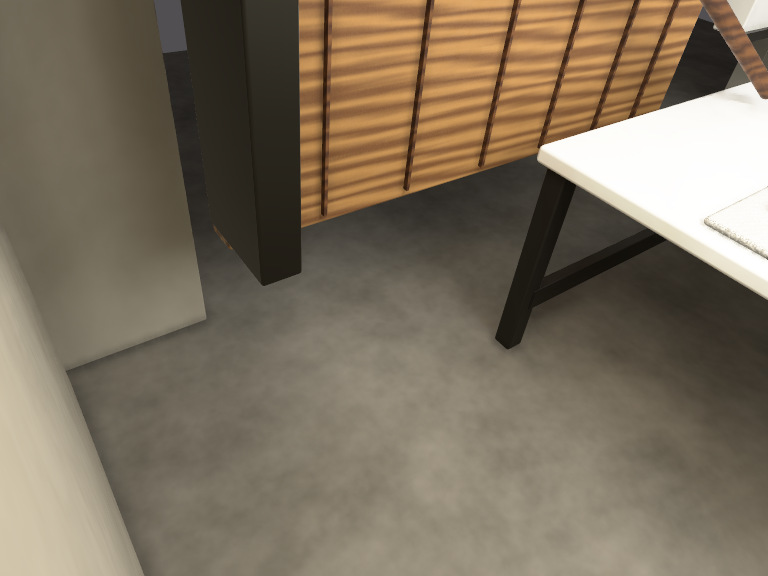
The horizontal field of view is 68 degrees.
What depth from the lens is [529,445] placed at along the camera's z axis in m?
1.65

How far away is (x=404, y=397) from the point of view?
1.74 meters

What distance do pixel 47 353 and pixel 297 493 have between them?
0.76 metres

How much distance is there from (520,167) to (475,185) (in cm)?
34.1

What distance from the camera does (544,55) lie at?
1.57 m

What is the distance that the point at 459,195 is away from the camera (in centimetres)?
266.2

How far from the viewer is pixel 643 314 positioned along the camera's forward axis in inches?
83.86

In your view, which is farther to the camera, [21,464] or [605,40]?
[605,40]

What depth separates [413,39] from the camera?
127.6 centimetres

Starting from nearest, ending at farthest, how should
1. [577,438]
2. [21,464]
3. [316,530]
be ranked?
[21,464]
[316,530]
[577,438]

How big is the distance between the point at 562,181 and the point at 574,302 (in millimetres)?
775

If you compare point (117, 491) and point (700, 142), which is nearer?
point (117, 491)

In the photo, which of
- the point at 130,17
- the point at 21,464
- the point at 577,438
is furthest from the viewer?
the point at 577,438

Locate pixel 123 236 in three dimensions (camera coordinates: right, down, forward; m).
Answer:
(-0.715, -0.141, 1.550)

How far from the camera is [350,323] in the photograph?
195.8 centimetres

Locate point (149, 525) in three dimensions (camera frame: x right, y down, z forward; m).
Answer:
(-0.571, 0.578, 1.375)

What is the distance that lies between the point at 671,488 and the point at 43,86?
73.74 inches

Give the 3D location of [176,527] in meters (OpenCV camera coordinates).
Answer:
(-0.506, 0.584, 1.377)

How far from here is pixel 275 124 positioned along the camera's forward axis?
0.81 meters

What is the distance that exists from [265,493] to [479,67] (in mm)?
1230

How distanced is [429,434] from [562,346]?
2.051 feet

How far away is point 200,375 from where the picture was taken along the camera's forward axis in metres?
1.73

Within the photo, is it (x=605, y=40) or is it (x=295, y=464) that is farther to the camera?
(x=605, y=40)
